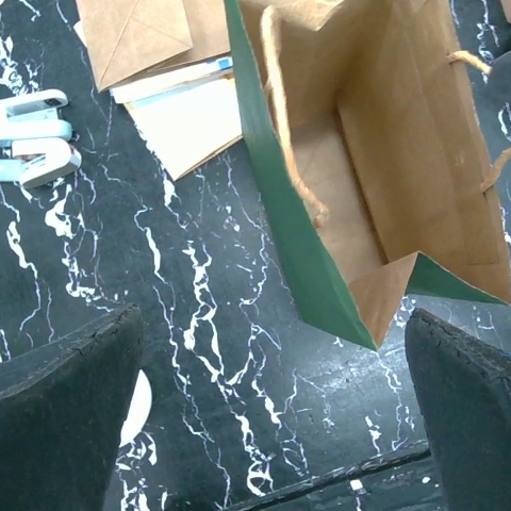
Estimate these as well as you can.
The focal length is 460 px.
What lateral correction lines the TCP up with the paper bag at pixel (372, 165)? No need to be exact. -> 0.09m right
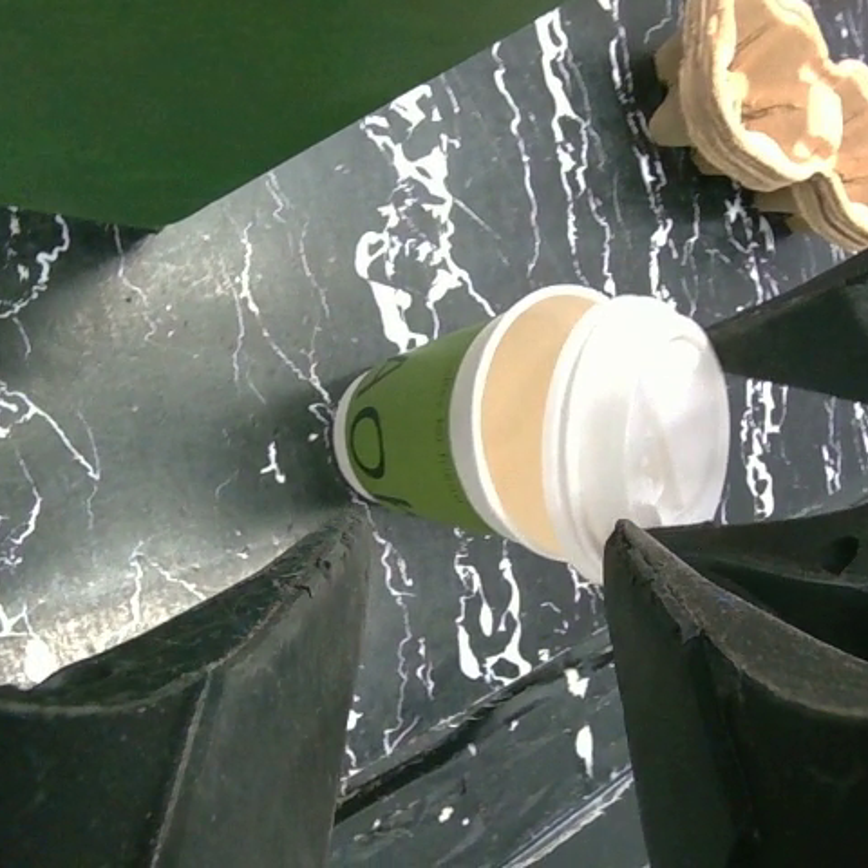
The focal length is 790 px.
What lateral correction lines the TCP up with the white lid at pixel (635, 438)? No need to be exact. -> 0.04m right
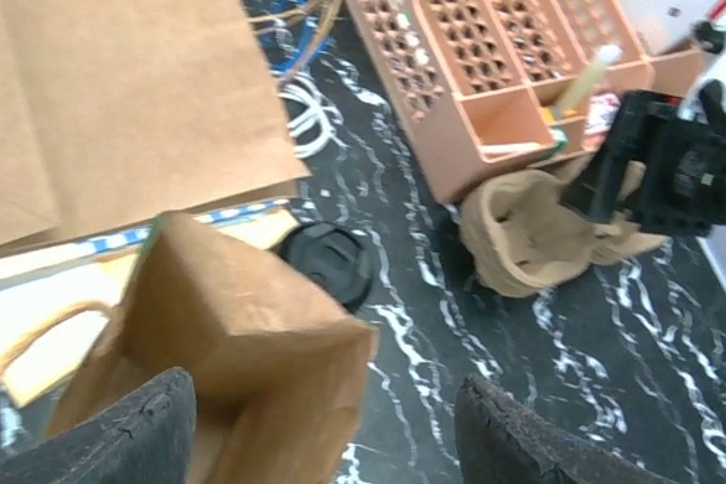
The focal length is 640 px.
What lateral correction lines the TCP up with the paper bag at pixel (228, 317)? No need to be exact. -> 0.04m left
